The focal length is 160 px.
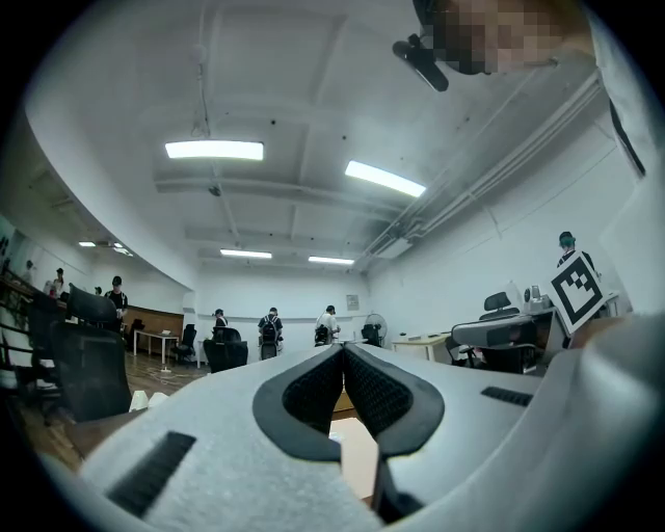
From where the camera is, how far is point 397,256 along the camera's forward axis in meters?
4.29

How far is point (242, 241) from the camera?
3591 millimetres

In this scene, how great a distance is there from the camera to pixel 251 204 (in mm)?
2886

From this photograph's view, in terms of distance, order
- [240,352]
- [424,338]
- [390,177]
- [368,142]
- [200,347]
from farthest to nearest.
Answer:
1. [200,347]
2. [424,338]
3. [368,142]
4. [390,177]
5. [240,352]

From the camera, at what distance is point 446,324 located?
274.0cm

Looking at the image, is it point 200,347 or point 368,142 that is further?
point 200,347

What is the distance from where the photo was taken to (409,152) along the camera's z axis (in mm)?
2224

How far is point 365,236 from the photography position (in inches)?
166.76

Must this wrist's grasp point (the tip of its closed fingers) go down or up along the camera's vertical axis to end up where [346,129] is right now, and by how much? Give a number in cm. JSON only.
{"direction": "up", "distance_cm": 208.0}

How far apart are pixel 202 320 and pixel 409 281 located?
5.90 metres

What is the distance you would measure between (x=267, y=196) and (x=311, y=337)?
3.97 metres

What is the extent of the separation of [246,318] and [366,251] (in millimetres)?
3906

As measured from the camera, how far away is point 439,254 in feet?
9.97

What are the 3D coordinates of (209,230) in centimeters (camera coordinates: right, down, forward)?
(-333.2, -93.5, 333.3)

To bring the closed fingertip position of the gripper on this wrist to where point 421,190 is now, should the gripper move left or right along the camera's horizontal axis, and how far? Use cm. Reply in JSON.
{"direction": "right", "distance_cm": 117.6}

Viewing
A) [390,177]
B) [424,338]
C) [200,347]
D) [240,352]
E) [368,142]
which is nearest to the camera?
[240,352]

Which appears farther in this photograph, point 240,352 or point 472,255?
point 472,255

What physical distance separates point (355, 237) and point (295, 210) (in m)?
1.83

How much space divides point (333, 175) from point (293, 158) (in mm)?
752

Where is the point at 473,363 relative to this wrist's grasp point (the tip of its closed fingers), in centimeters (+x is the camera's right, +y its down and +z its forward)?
(152.5, 105.5, 118.9)

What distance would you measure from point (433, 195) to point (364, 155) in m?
1.48

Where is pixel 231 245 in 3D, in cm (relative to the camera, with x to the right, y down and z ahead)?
(-274.8, -52.8, 354.7)

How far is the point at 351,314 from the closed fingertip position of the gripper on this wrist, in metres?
5.25

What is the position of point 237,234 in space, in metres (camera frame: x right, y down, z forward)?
(-2.383, -0.755, 3.289)

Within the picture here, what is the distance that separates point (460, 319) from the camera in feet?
8.05

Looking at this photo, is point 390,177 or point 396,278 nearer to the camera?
point 390,177

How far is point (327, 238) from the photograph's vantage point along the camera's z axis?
13.773 feet
